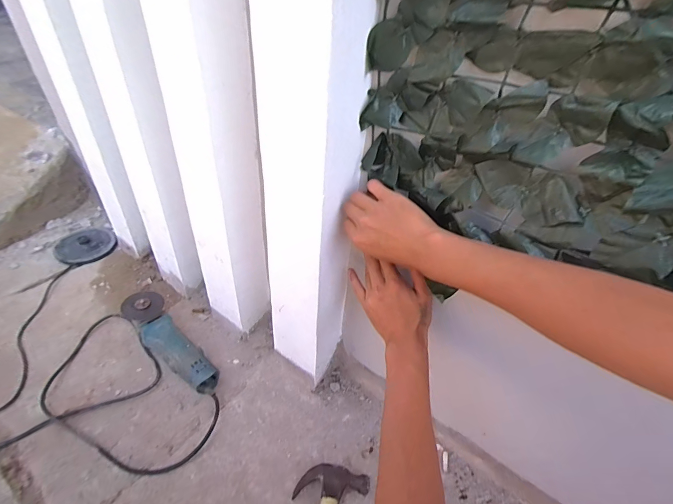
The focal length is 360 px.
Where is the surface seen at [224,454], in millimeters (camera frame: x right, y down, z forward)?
(-191, 347, 608)

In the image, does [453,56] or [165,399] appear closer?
[453,56]

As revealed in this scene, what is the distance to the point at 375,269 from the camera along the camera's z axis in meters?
0.49

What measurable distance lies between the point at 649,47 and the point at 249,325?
0.72 metres

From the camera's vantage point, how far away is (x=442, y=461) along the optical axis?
63.4cm

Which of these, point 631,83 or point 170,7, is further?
point 170,7

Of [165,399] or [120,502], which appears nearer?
[120,502]

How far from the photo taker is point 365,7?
0.35 meters

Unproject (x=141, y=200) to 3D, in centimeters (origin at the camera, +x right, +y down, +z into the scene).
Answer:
(-43.1, -11.3, 78.7)

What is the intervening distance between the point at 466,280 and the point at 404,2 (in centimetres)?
27.0

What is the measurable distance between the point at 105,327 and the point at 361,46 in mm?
796

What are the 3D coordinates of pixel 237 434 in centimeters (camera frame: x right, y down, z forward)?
(-17.7, 32.7, 63.7)

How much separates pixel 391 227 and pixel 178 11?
15.78 inches

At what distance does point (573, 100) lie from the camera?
29.2 centimetres

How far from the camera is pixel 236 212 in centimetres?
59.9

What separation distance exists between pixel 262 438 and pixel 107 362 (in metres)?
0.36

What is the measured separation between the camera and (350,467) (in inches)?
24.09

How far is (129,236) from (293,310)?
60.0 centimetres

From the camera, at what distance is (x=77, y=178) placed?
47.22 inches

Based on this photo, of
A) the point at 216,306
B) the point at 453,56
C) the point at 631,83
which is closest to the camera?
the point at 631,83

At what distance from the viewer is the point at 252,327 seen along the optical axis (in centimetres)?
79.4

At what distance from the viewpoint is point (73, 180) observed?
1.18 m

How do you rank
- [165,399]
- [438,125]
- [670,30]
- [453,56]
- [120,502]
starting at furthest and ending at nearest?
1. [165,399]
2. [120,502]
3. [438,125]
4. [453,56]
5. [670,30]
